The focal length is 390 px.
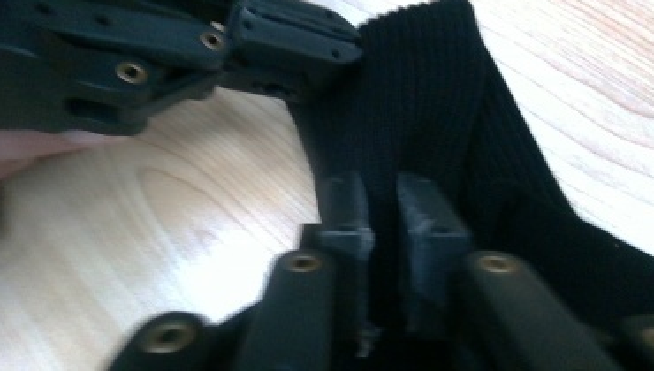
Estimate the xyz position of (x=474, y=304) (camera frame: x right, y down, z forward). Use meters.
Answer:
(0.024, 0.019, 0.062)

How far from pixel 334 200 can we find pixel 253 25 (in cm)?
5.5

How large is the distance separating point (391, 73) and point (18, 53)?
0.281ft

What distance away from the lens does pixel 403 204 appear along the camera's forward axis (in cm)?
8.7

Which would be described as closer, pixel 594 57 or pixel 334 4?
pixel 594 57

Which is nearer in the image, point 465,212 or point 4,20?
point 4,20

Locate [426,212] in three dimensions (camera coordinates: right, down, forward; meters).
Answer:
(0.021, 0.006, 0.080)

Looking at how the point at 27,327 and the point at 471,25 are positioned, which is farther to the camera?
the point at 27,327

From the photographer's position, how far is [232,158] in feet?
0.50

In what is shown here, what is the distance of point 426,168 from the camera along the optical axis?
0.10 metres

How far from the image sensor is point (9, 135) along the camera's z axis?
107 mm

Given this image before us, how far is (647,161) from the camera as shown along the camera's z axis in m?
0.12

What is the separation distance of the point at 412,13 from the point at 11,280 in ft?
0.61

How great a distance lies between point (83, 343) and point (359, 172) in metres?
0.13

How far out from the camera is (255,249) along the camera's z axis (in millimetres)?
141

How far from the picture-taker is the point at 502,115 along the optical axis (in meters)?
0.11

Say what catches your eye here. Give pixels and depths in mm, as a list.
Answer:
- sock (442, 89): 107 mm

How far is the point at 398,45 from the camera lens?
11.0 cm
